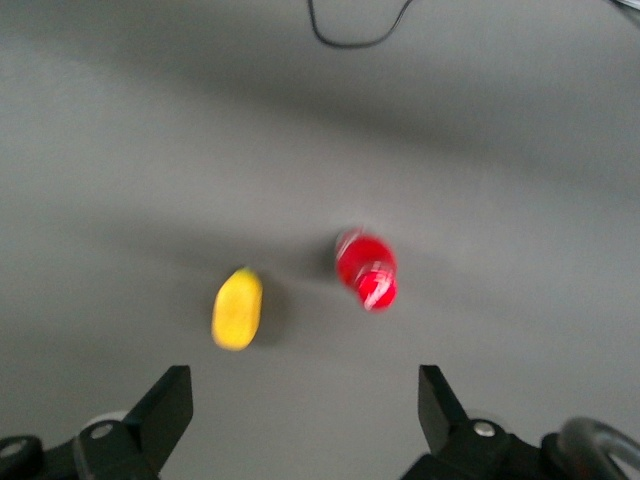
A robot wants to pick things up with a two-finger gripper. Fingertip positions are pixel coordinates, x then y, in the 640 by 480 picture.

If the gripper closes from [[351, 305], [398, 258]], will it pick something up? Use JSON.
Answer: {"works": true}

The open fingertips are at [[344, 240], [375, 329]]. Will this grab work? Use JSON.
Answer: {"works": true}

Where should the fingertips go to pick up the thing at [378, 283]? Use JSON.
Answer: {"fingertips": [[330, 262], [414, 290]]}

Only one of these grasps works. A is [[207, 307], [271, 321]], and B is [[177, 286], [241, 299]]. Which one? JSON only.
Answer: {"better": "A", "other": "finger_hits_object"}

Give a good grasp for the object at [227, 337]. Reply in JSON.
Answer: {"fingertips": [[210, 302], [270, 311]]}

